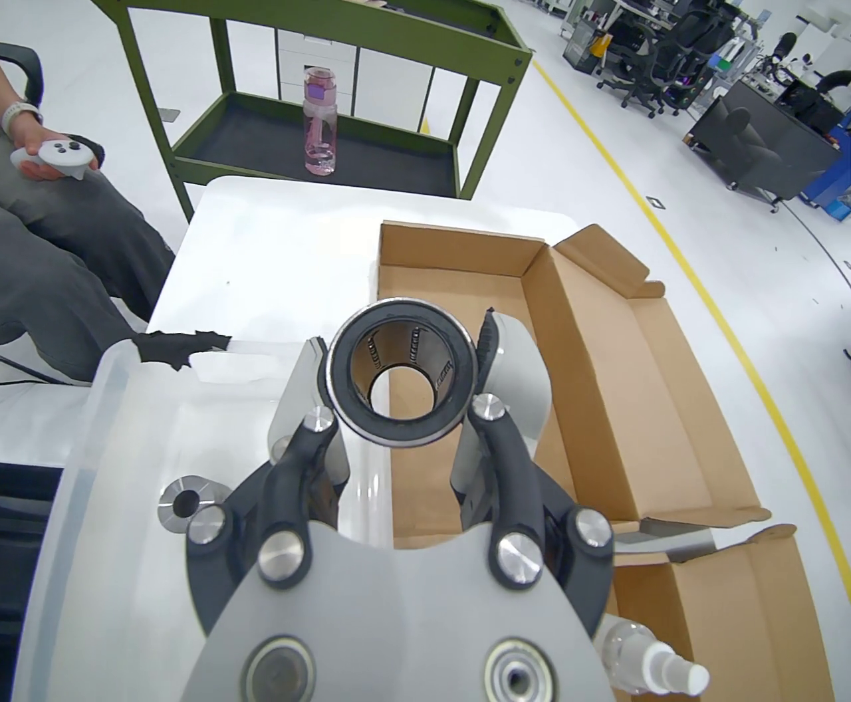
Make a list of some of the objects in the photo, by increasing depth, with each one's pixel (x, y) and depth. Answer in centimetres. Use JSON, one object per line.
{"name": "silver metal cylinder", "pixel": [516, 671], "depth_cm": 4.4}
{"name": "clear plastic bin", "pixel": [111, 617], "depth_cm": 21.2}
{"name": "silver metal cylinder", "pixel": [181, 500], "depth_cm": 22.2}
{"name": "brown cardboard box", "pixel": [635, 431], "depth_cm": 30.4}
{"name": "pink water bottle", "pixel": [320, 108], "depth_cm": 67.1}
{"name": "green metal cart", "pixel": [244, 134], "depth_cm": 82.1}
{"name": "black office chair", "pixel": [645, 77], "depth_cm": 291.4}
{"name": "black office chair", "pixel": [695, 72], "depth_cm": 296.8}

